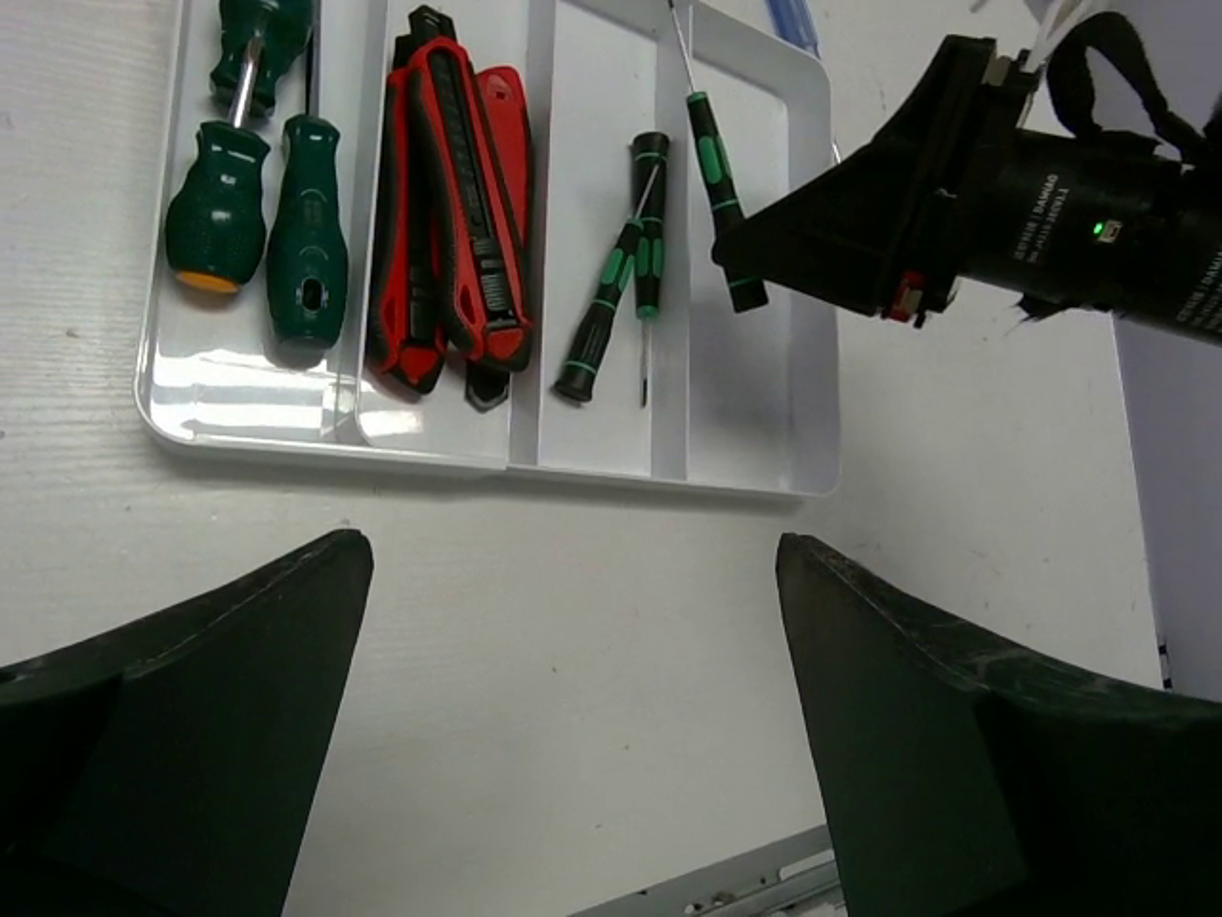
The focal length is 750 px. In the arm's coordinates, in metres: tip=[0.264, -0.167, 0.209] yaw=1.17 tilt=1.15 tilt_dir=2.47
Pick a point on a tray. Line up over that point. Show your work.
Tray: at (739, 415)
Going straight down, the gripper lands at: (342, 580)
Error right in the image: about 0.211 m
Error up in the image: about 0.098 m
Image right, in the arm's axes = (cos(yaw), sin(yaw)) = (cos(1.17), sin(1.17)) = (0.390, 0.921)
Image up, in the arm's axes = (-sin(yaw), cos(yaw)) = (-0.921, 0.390)
Move = error right * image right + error up * image up = 0.211 * (0.390, 0.921) + 0.098 * (-0.921, 0.390) = (-0.008, 0.233) m
Goal = tip + move = (0.264, -0.167) + (-0.008, 0.233) = (0.256, 0.066) m
Distance to move = sqrt((-0.008)^2 + 0.233^2) = 0.233 m
Lined up already (within 0.02 m)? 0.233 >= 0.02, so no
